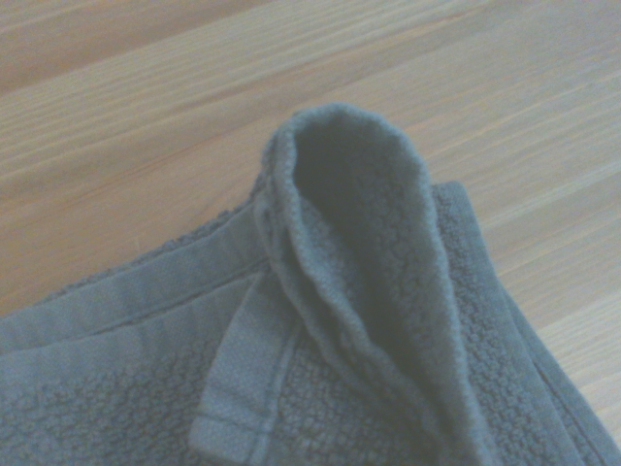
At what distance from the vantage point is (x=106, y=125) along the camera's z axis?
10.61 inches

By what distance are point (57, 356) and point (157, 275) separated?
0.044m

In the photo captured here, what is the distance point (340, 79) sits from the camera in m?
0.287

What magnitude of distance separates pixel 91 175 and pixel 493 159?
18.2cm

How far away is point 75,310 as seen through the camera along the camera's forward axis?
0.218 meters

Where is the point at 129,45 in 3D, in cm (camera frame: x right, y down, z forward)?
(-8.6, -9.4, 28.7)

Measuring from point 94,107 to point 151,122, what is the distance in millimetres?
28

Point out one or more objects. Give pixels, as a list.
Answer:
- towel [388, 331]

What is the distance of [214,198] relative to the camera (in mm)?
259

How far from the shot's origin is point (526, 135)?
0.281 meters

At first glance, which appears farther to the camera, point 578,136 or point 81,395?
point 578,136

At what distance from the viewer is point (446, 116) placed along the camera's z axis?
0.926ft

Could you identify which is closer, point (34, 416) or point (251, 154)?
point (34, 416)

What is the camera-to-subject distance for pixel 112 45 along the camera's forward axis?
0.286m

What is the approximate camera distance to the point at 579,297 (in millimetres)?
253

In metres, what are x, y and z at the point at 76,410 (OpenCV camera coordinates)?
(-0.078, 0.057, 0.200)

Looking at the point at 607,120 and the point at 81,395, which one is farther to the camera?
the point at 607,120

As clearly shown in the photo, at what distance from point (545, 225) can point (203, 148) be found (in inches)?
6.22
